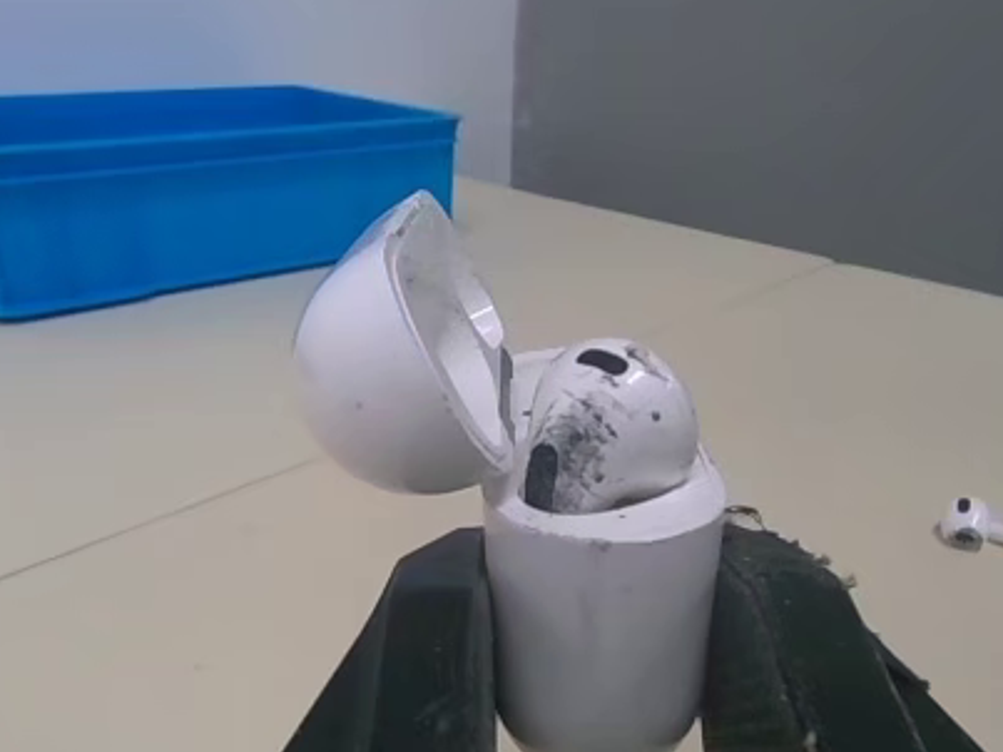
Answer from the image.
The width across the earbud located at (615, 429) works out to 1.3 cm.
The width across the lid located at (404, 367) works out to 1.8 cm.
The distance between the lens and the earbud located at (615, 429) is 7.5 cm.
